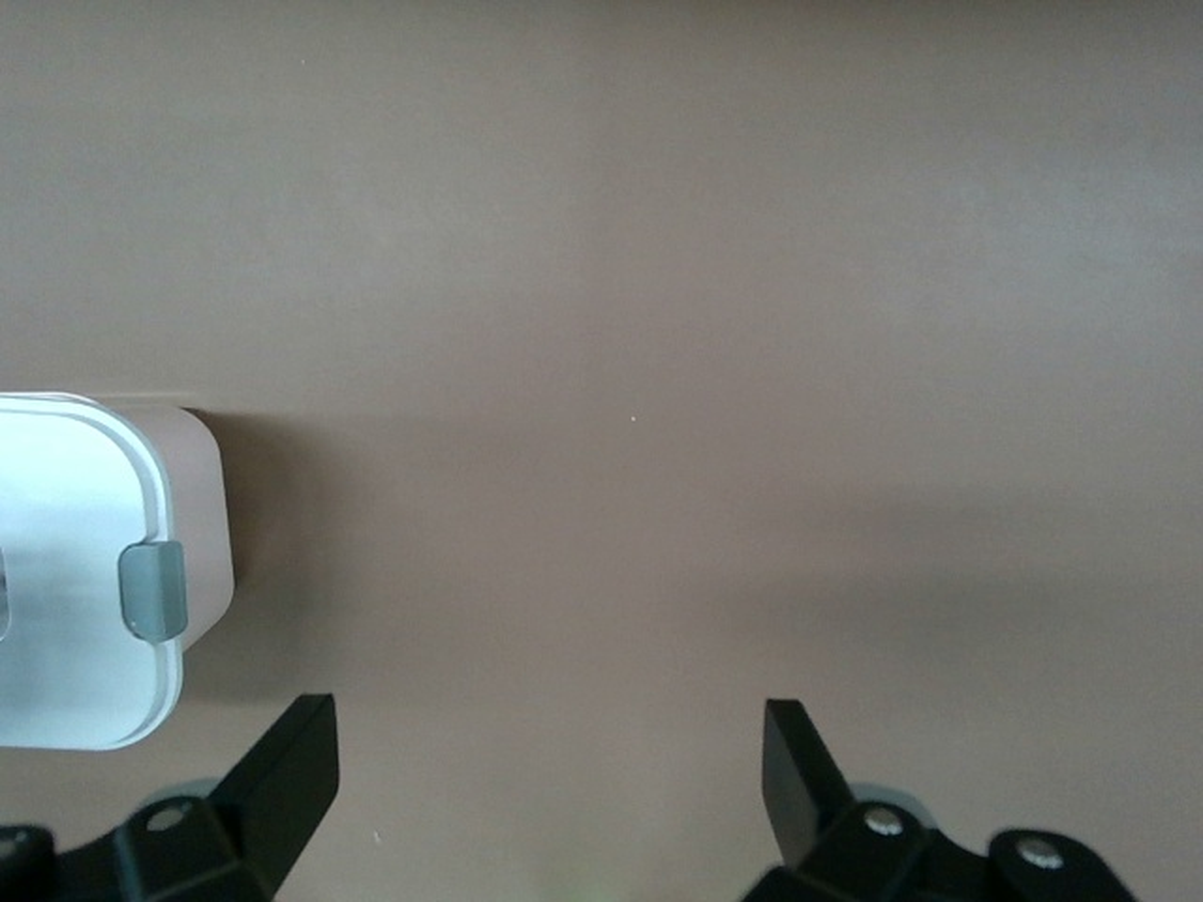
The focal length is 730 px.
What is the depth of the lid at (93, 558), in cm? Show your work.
Physical size ≈ 23.4 cm
Endpoints: (93, 403), (93, 748)
Size in the image = 748 − 403 = 345 px
Depth = focal length × physical size / size in the image = 730 × 23.4 / 345 = 49.5 cm
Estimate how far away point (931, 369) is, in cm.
59.0
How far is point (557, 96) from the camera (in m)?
0.563
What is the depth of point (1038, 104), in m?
0.556
